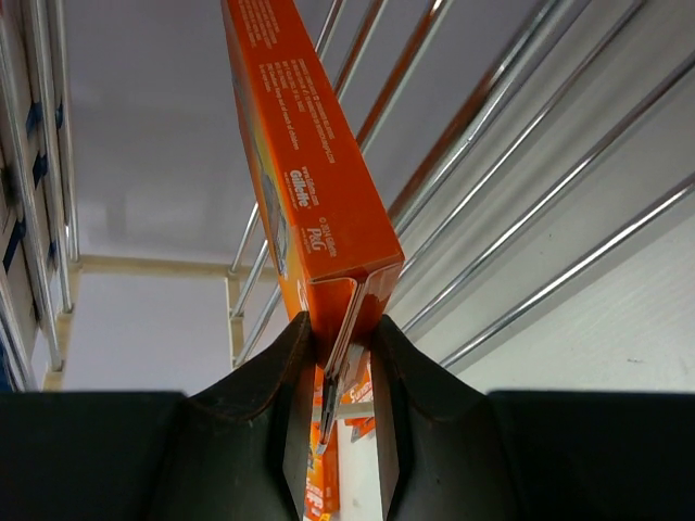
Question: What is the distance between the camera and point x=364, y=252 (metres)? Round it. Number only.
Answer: 0.10

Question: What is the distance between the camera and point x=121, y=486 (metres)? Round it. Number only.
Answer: 0.03

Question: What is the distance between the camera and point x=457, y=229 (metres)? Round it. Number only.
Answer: 0.43

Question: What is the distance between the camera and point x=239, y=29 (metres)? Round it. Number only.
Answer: 0.14

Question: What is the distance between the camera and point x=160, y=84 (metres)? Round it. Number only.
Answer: 0.31

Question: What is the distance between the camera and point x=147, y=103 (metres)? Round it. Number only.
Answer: 0.32

